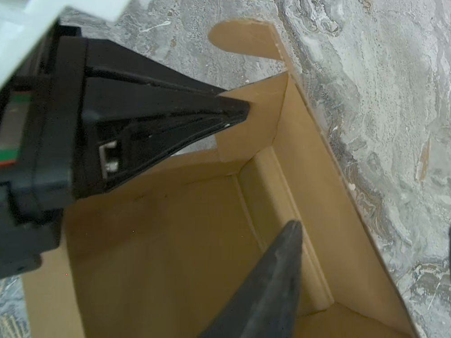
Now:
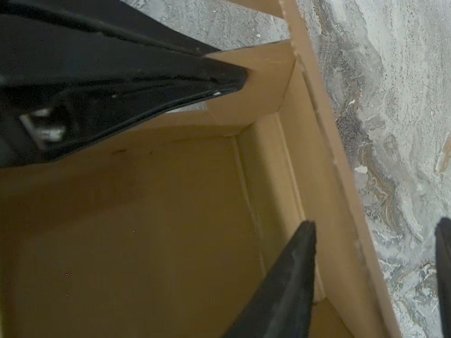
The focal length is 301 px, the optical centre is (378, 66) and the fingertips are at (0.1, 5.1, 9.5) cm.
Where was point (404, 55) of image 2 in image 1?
[376, 81]
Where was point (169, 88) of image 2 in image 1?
[191, 125]
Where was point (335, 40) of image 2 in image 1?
[314, 76]
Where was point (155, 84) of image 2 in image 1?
[183, 121]
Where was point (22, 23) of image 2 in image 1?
[102, 81]
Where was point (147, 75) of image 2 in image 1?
[181, 110]
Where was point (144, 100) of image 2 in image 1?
[174, 135]
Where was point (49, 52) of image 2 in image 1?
[122, 97]
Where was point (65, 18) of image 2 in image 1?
[126, 76]
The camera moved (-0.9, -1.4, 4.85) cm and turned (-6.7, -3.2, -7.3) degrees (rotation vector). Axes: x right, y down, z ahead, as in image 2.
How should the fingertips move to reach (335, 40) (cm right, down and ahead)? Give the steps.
Same point in image 1: (314, 76)
Lens distortion: small
With the camera's turn undone = (314, 76) rotated by (6.7, 3.2, 7.3) degrees = (333, 34)
Disparity in y = 34 - 40 = -6 px, too small to triangulate
Estimated depth ≈ 31.8 cm
Right of the camera ≈ -4.6 cm
Down from the camera ≈ -2.6 cm
From the fingertips = (right, down, depth) - fingertips = (-4.6, -2.6, 31.8) - (0.1, 5.1, 9.5) = (-4.7, -7.7, 22.3) cm
Would closing now pinch that exact spot? no
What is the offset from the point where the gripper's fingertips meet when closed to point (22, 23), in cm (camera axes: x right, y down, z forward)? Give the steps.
Same point in image 1: (102, 81)
Lens distortion: small
With the camera's turn undone = (102, 81) rotated by (6.7, 3.2, 7.3) degrees = (132, 13)
Disparity in x = 132 - 22 = 110 px
Pixels from centre = 132 - 378 = -246 px
Depth = (focal length × move right - pixels from centre × move ahead) / disparity = (301 × (-0.9) - (-246) × 4.85) / 110 = (-270.9 - (-1193.1)) / 110 = 922.2 / 110 = 8.4 cm
Right of the camera = (x - centre x) × depth / focal length = (22 - 378) × 8.4 / 301 = -9.9 cm
Down from the camera = (y - centre y) × depth / focal length = (23 - 66) × 8.4 / 301 = -1.2 cm
From the fingertips = (right, down, depth) - fingertips = (-9.9, -1.2, 8.4) - (0.1, 5.1, 9.5) = (-10.0, -6.3, -1.1) cm
Would closing now pinch that exact spot? no
